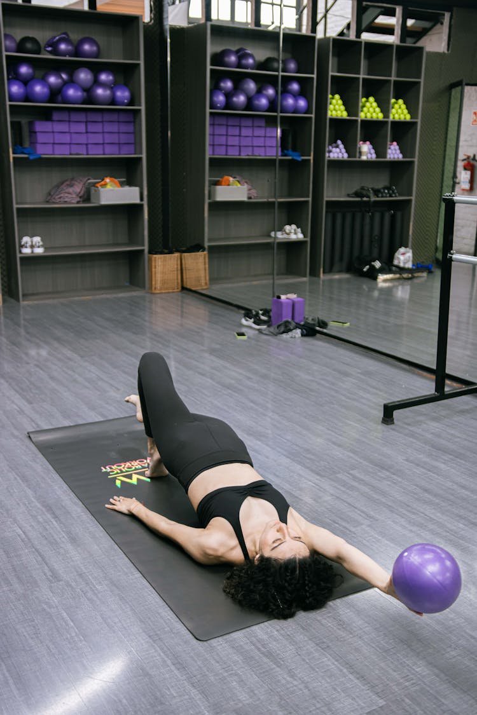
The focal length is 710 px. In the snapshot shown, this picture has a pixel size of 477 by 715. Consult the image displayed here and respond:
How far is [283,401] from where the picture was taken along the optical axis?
161 inches

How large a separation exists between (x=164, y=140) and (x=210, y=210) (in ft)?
2.65

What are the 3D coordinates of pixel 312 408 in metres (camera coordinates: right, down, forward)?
(0.41, 0.29, 3.98)

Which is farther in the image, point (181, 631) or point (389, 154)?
point (389, 154)

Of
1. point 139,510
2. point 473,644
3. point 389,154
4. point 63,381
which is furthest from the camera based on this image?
point 389,154

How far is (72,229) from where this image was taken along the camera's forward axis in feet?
22.4

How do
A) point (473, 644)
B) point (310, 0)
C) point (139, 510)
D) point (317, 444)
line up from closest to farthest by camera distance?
point (473, 644) → point (139, 510) → point (317, 444) → point (310, 0)

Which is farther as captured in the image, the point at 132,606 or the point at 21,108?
the point at 21,108

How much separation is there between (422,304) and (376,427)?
2288 mm

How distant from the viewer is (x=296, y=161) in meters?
7.36

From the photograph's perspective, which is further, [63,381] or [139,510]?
[63,381]

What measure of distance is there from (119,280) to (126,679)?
5.67m

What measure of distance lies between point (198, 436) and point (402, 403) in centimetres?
159

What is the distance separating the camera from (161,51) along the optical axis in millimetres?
6664

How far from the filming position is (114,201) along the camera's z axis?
258 inches

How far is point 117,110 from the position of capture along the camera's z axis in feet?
21.7

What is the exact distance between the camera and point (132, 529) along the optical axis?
264 cm

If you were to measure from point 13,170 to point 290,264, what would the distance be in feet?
9.56

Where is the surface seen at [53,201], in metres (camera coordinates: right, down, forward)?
(-1.70, -1.44, 6.57)

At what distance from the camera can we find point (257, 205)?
7.41 metres

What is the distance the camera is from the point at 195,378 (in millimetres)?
4441

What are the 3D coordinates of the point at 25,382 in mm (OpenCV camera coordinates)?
(-1286, 150, 4316)

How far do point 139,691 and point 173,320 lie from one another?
169 inches
